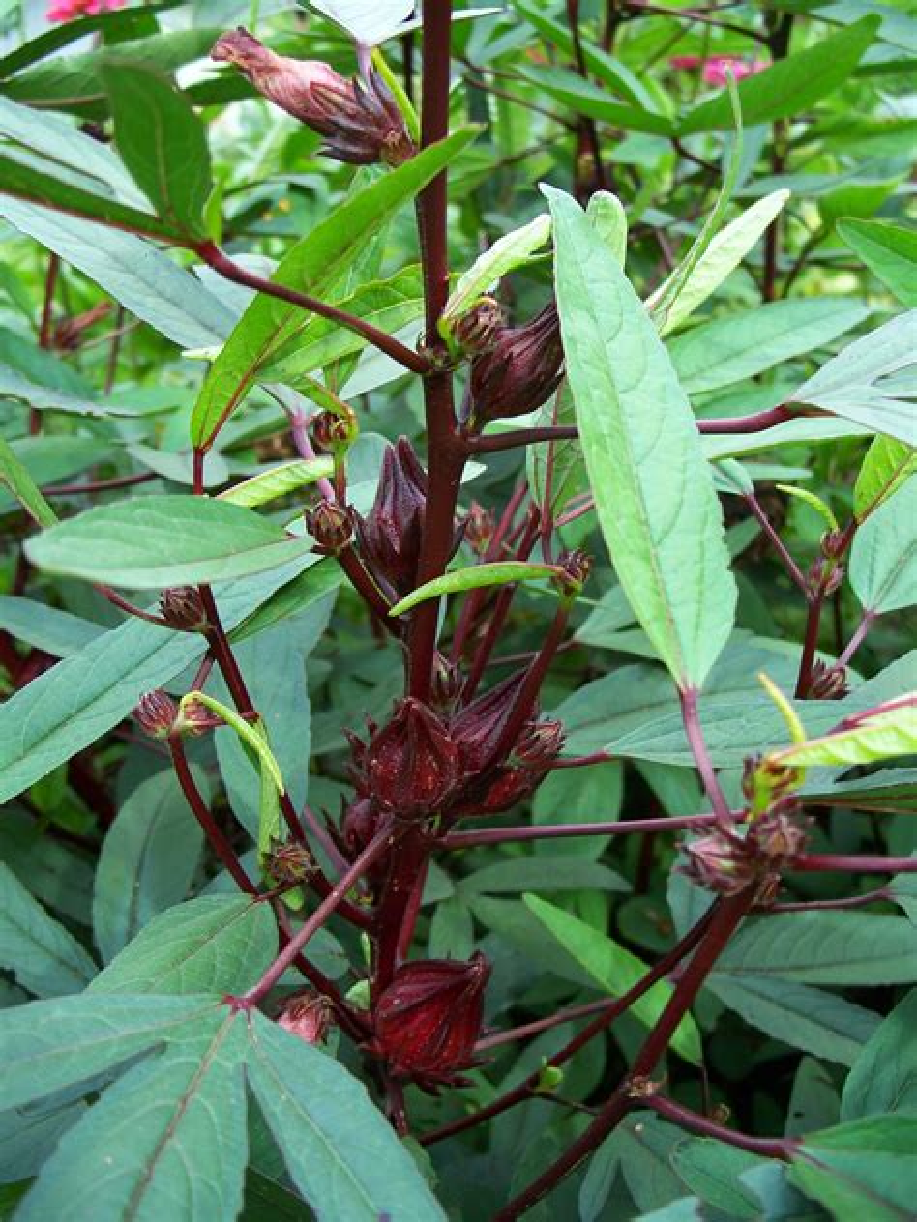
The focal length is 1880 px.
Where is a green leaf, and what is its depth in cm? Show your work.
Position in the image: (643, 457)
Edges: (565, 198), (701, 685)
Size in pixels = √((701 − 565)² + (685 − 198)²) = 506 px
Actual size ≈ 13.2 cm
Distance = focal length × actual size ÷ size in pixels = 1880 × 13.2 ÷ 506 = 49.0 cm
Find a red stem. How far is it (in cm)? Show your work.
Position in the image: (573, 434)
Edges: (469, 441), (790, 418)
Size in pixels = √((790 − 469)² + (441 − 418)²) = 322 px
Actual size ≈ 8.9 cm
Distance = focal length × actual size ÷ size in pixels = 1880 × 8.9 ÷ 322 = 52.0 cm
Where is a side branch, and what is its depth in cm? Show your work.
Position in the image: (312, 306)
Edges: (196, 248), (428, 366)
Size in pixels = √((428 − 196)² + (366 − 248)²) = 260 px
Actual size ≈ 6.6 cm
Distance = focal length × actual size ÷ size in pixels = 1880 × 6.6 ÷ 260 = 47.7 cm
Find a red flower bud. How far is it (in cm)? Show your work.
Position in the image: (324, 101)
Edges: (219, 39), (413, 151)
Size in pixels = √((413 − 219)² + (151 − 39)²) = 224 px
Actual size ≈ 6.0 cm
Distance = focal length × actual size ÷ size in pixels = 1880 × 6.0 ÷ 224 = 50.4 cm
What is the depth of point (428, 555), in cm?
54.2
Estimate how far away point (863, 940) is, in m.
0.688
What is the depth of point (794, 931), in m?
0.705
